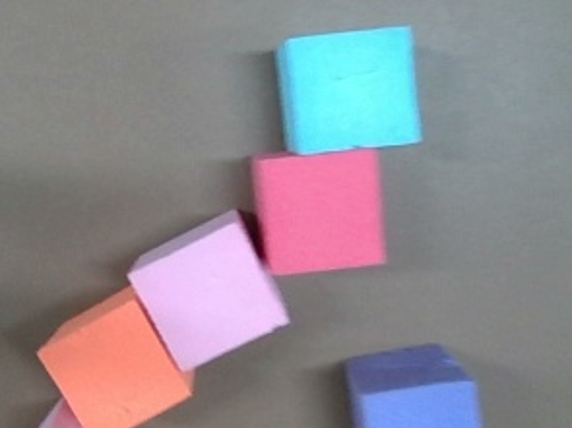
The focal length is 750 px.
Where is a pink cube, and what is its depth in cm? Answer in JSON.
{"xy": [320, 202], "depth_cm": 38.2}
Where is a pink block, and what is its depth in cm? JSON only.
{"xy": [204, 285], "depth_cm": 39.0}
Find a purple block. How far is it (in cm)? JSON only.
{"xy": [415, 399], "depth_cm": 39.3}
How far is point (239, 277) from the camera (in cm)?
38.8
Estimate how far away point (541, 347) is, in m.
0.45
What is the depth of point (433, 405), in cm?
39.3
